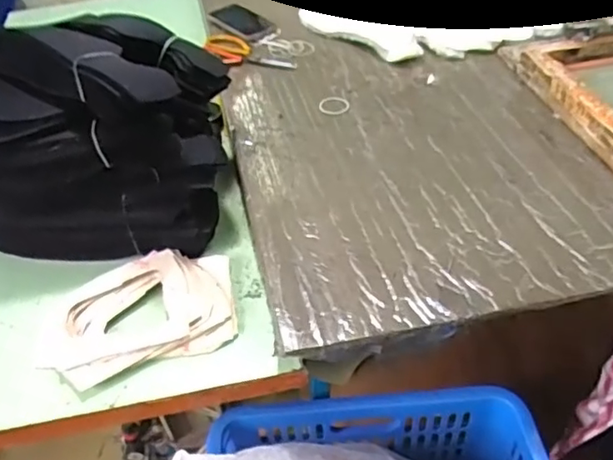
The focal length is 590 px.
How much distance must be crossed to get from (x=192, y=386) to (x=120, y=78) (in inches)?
13.86

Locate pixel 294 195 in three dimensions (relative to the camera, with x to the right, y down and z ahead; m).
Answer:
(-0.017, -0.047, 0.796)

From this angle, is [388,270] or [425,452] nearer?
[388,270]

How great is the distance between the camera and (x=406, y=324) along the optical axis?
647 millimetres

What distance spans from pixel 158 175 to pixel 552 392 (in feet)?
3.150

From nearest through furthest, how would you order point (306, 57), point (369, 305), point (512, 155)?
1. point (369, 305)
2. point (512, 155)
3. point (306, 57)

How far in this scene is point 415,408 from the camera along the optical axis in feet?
2.643

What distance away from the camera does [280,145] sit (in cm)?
87.2

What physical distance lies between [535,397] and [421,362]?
244 millimetres

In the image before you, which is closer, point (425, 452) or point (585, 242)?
point (585, 242)

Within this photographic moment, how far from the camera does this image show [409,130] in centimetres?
89.4

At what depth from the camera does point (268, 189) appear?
0.798m

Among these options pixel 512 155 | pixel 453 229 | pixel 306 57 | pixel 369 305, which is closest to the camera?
pixel 369 305

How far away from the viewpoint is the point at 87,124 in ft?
2.245

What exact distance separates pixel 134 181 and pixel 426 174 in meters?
0.394

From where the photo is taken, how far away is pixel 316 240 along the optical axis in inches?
29.16

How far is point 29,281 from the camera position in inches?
29.81

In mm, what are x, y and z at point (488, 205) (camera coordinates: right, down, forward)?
(234, -32, 773)

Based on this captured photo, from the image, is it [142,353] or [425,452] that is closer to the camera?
[142,353]

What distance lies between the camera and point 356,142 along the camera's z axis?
87.6 centimetres

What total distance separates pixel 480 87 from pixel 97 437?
3.645ft

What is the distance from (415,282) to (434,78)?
0.446 metres

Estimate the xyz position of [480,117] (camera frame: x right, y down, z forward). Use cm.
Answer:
(26.5, -17.3, 91.6)
